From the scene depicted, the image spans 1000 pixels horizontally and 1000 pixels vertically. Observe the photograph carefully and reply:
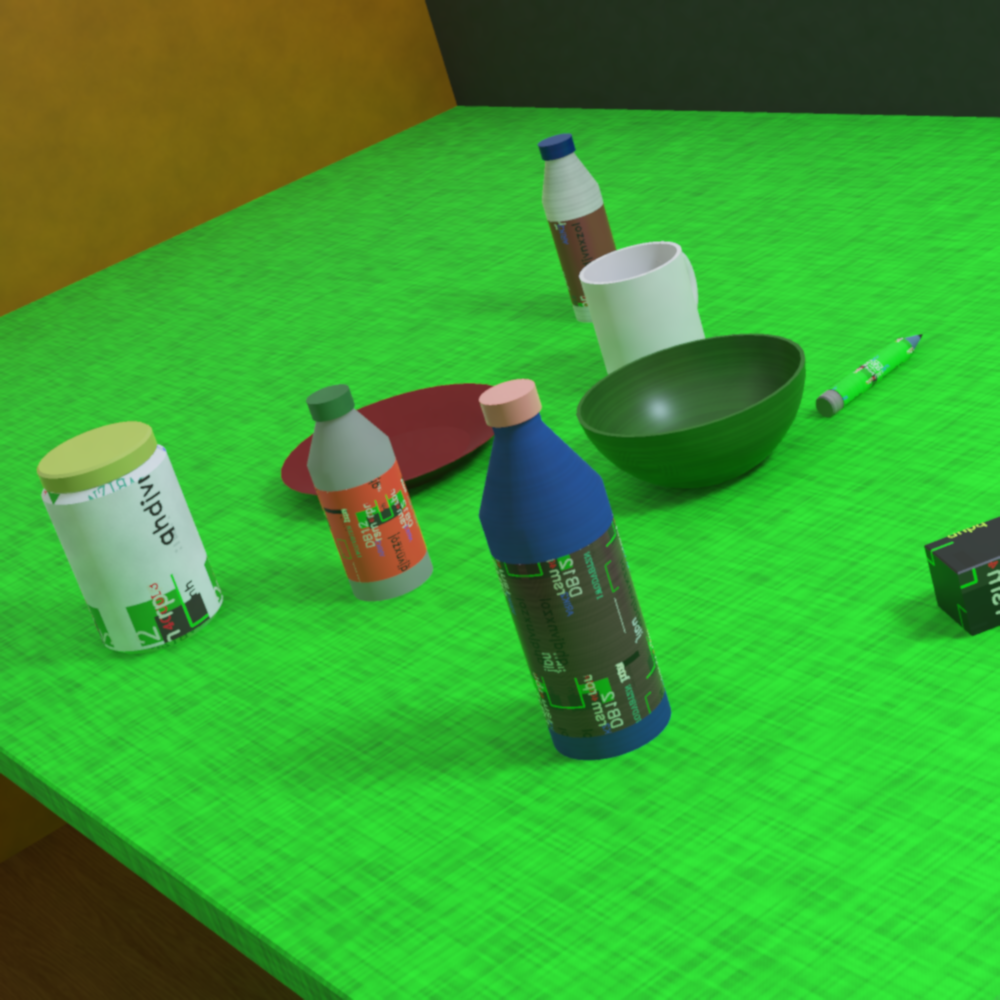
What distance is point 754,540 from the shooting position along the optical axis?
1281 millimetres

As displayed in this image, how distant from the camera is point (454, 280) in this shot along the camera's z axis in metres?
1.981

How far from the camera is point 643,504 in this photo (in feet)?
4.525

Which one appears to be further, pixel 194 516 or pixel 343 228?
pixel 343 228

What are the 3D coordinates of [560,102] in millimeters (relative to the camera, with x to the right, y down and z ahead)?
(75, -493, 2505)

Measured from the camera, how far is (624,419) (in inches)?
56.64

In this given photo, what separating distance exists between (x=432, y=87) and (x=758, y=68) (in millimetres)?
617

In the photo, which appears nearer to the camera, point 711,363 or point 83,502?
point 83,502

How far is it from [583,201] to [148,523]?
21.03 inches

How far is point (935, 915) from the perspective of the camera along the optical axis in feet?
2.941

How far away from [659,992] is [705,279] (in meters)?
0.960

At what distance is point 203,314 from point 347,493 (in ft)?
2.805

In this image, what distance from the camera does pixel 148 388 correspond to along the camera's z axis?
195.5 cm

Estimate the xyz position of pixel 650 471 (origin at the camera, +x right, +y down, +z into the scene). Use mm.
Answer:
(100, -19, 1347)

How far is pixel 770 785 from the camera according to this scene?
102.7cm

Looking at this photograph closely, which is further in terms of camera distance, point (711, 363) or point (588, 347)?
point (588, 347)

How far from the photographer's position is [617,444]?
4.396 ft
